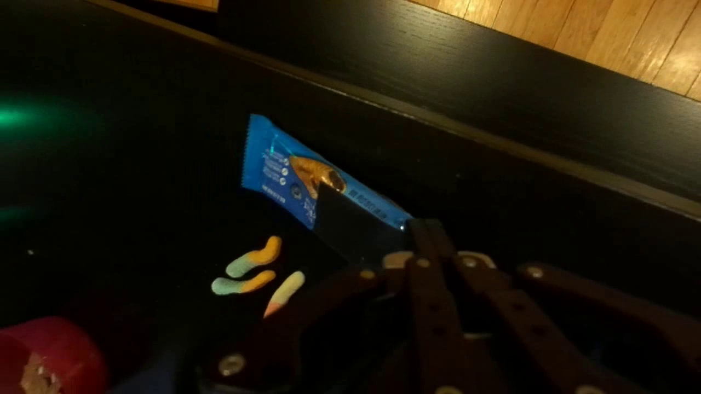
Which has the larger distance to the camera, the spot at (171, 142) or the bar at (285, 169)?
The spot at (171, 142) is more distant.
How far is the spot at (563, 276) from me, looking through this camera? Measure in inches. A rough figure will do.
Roughly 5 in from the viewpoint.
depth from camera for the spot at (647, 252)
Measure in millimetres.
Looks like 193 mm.
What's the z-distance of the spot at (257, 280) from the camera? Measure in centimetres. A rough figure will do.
28 cm, roughly.
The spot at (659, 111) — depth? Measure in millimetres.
Approximately 420 mm.
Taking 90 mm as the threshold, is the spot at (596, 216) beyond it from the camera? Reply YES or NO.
YES.
